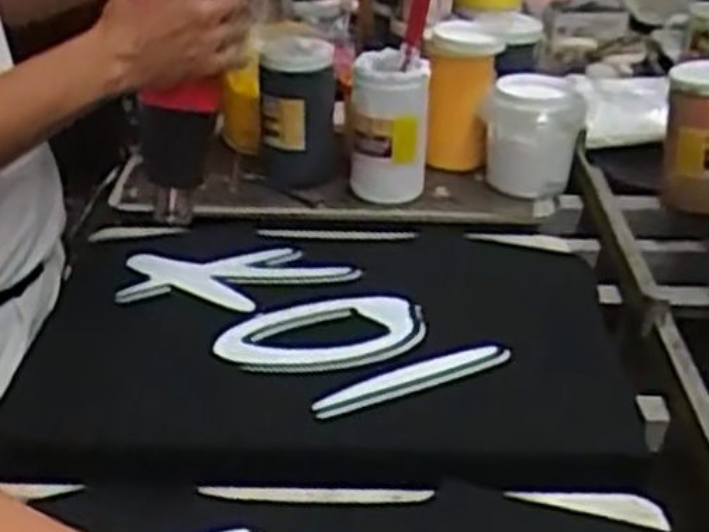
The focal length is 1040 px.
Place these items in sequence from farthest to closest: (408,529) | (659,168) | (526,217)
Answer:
(659,168) → (526,217) → (408,529)

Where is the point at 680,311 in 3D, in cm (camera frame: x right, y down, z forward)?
(38.0, 5.3, 121.1)

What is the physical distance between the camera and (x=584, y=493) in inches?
33.10

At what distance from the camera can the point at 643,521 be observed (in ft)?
2.660

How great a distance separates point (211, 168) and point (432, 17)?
0.351 m

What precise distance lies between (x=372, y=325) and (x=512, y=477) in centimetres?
25.3

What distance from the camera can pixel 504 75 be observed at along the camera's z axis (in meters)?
1.352

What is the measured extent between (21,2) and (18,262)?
321mm

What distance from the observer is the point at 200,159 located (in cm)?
130.3

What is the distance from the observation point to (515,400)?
97.0 centimetres

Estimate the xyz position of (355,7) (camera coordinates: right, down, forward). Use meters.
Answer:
(0.001, -0.441, 1.787)

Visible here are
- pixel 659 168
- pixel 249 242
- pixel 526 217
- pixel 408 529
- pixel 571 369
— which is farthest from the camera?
pixel 659 168

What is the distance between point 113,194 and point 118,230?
0.241 feet

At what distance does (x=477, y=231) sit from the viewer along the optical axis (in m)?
1.253

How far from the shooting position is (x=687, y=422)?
38.58 inches

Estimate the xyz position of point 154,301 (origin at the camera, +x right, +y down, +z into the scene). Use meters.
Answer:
(-0.204, 0.036, 1.059)

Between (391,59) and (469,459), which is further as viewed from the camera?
(391,59)

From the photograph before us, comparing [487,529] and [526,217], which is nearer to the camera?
[487,529]

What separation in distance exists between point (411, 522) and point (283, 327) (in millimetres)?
286

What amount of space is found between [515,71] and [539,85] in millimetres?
50

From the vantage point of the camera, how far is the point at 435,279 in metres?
1.167

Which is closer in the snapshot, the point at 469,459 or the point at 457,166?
the point at 469,459

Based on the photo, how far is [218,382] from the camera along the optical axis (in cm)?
101.4
